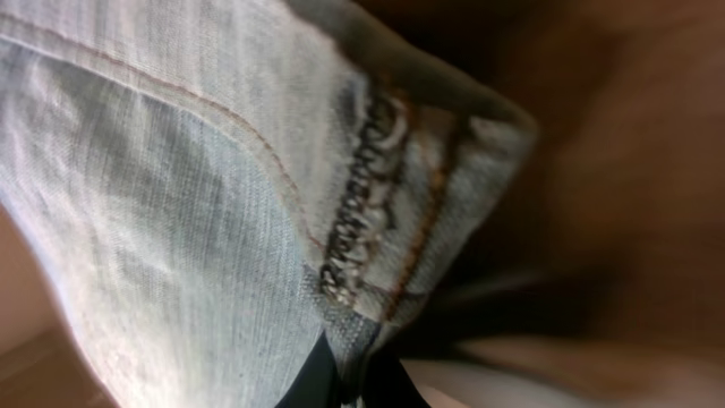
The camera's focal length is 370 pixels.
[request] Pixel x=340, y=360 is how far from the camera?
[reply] Roughly 7.1 centimeters.
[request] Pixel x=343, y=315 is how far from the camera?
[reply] Roughly 8.4 centimeters.
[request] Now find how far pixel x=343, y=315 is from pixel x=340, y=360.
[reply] Roughly 1.3 centimeters.
